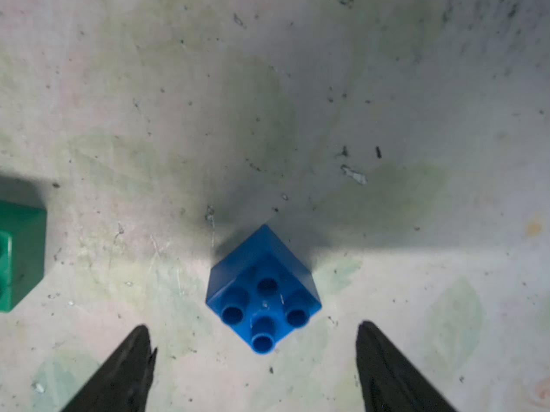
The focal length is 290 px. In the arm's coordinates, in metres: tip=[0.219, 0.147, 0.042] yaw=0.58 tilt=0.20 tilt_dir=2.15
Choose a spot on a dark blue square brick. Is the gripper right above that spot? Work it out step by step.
Dark blue square brick: at (263, 296)
Spot straight below the gripper: (249, 306)
Offset right in the picture ≈ 0.005 m
Offset up in the picture ≈ 0.004 m
Picture right, in the arm's axes = (cos(yaw), sin(yaw)) = (cos(0.58), sin(0.58)) = (0.836, 0.548)
Picture up, in the arm's axes = (-sin(yaw), cos(yaw)) = (-0.548, 0.836)
Move = offset right × picture right + offset up × picture up = 0.005 × (0.836, 0.548) + 0.004 × (-0.548, 0.836) = (0.002, 0.006) m
Goal = tip + move = (0.219, 0.147) + (0.002, 0.006) = (0.221, 0.153) m
Distance to move = √(0.002² + 0.006²) = 0.006 m
Lined up (within 0.02 m)? 0.006 < 0.02, so yes
